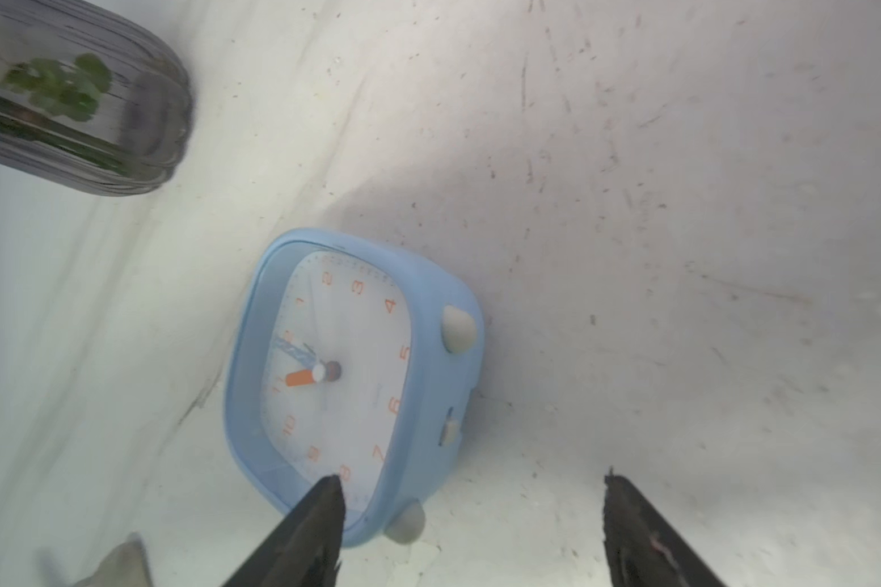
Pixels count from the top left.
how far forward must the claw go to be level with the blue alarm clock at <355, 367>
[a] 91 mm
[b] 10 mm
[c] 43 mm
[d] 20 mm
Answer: c
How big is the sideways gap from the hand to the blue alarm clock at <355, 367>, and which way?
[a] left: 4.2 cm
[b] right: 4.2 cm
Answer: a
